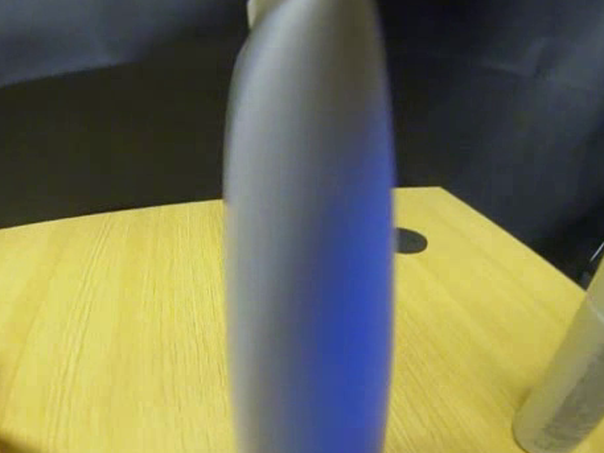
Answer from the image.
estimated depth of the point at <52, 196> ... 37 cm
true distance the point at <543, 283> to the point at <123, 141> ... 42 cm
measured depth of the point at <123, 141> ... 37 cm
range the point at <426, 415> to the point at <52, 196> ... 40 cm
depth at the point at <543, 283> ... 33 cm
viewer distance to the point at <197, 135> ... 39 cm
